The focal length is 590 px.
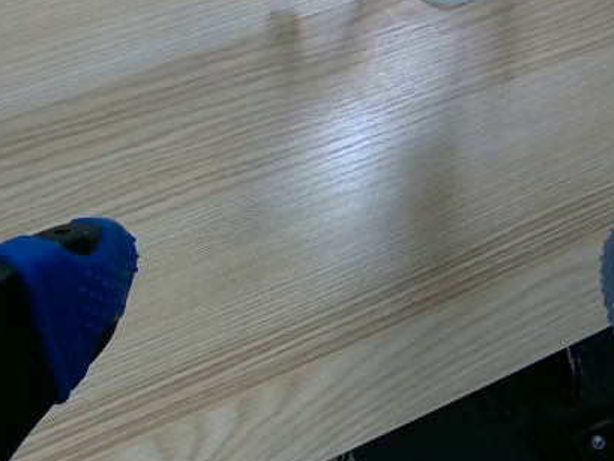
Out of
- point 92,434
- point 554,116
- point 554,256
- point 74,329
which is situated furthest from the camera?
point 554,116

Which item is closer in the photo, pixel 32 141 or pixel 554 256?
pixel 554 256

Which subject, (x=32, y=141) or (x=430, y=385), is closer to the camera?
(x=430, y=385)

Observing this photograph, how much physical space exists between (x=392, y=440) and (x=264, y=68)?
7.20 inches

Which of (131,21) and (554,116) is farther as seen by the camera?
(131,21)

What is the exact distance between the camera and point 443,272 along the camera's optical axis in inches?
9.85

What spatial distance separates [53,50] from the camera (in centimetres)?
30.2

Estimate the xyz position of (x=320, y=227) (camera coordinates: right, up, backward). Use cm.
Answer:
(0.6, 0.1, -26.0)

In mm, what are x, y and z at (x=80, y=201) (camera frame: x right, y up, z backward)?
(-102, 13, -268)

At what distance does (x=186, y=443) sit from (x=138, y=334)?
48 millimetres

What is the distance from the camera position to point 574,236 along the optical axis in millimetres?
254

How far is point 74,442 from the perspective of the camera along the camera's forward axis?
0.753 ft

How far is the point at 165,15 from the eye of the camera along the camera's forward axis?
30.8 centimetres

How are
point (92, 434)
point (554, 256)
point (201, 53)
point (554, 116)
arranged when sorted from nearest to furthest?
1. point (92, 434)
2. point (554, 256)
3. point (554, 116)
4. point (201, 53)

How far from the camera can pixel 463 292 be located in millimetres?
247

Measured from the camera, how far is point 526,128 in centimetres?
27.4

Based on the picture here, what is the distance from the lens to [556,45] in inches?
11.47

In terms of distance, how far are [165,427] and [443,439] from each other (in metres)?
0.109

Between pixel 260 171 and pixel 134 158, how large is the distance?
0.060m

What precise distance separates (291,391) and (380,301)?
0.169 feet

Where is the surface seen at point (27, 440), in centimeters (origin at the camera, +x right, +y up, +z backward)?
(-10.7, -8.1, -22.9)

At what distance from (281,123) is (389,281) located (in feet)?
0.300

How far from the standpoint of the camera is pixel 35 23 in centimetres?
30.9
